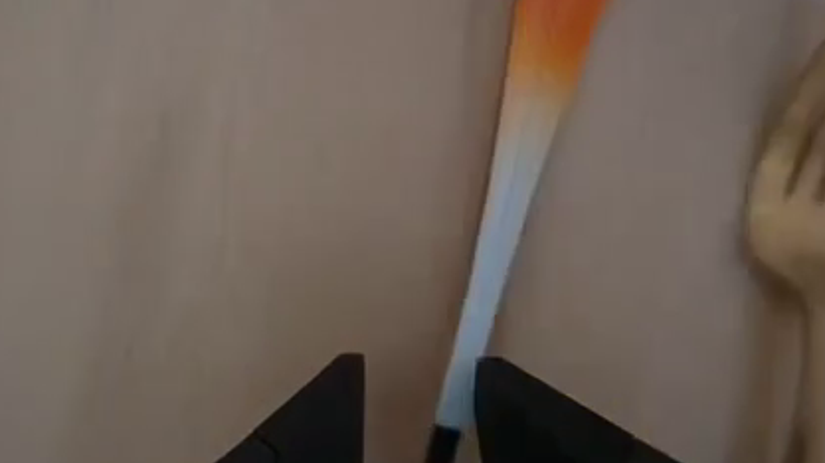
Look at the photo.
what's the in-plane offset to the gold fork at pixel [824, 185] from the tool tip's line
Tell me briefly.
Answer: Correction is 77 mm to the right and 31 mm up.
how far forward must the claw go to be level with the gold fork at pixel [824, 185]
Tell me briefly.
Answer: 25 mm or so.
